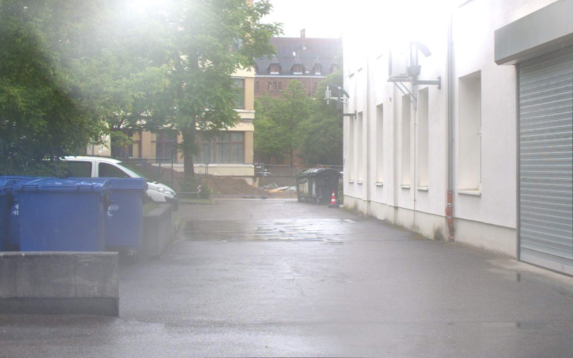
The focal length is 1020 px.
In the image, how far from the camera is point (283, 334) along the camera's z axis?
899 cm

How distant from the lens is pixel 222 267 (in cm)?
1566

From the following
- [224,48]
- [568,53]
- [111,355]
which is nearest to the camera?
[111,355]

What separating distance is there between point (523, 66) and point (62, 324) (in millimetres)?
10078

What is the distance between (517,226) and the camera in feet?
56.1

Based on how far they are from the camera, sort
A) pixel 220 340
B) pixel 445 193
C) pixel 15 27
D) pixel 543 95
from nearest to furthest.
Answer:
pixel 220 340 → pixel 543 95 → pixel 15 27 → pixel 445 193

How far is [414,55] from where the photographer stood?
23.7 metres

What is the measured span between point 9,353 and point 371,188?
2479 centimetres

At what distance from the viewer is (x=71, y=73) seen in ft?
61.9

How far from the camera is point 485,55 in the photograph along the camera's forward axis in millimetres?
19222

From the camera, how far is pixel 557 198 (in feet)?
49.5

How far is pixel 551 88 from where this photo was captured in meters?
15.4

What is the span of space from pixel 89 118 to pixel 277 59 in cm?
2941

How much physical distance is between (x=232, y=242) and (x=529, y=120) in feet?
25.1

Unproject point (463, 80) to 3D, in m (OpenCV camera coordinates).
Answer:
(3.64, -1.93, 20.90)

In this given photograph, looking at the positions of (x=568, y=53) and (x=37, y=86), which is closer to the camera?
(x=568, y=53)

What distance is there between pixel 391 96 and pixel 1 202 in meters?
16.8

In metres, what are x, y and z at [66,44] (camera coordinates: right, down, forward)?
(-4.31, -2.57, 20.18)

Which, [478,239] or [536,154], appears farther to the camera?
[478,239]

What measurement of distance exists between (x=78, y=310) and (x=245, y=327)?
152 cm

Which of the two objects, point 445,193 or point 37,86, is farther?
point 445,193

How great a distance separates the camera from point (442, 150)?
73.2 feet

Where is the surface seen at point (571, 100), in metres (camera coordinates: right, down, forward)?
(4.09, -1.05, 14.55)
